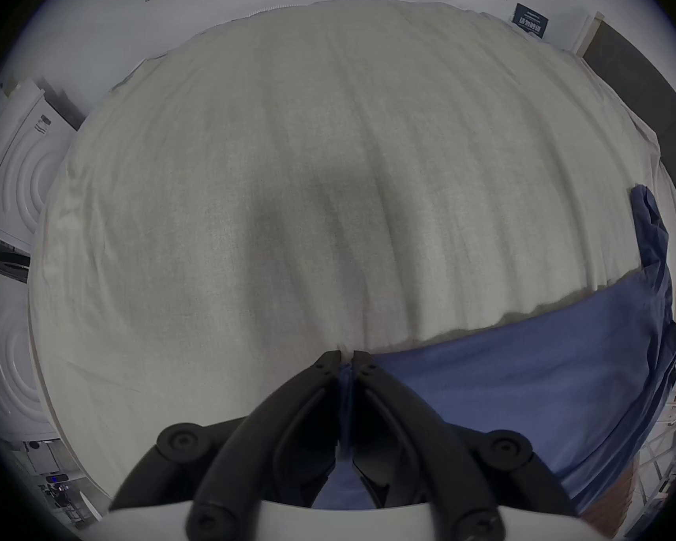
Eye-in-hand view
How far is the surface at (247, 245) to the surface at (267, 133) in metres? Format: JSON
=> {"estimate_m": 0.094}
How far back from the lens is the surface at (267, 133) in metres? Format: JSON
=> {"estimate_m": 0.150}
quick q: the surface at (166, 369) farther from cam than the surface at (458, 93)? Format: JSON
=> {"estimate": false}
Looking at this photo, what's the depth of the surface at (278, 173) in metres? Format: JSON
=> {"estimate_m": 0.140}
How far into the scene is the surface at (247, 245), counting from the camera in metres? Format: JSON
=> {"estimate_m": 0.131}
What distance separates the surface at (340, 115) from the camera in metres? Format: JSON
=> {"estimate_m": 0.148}
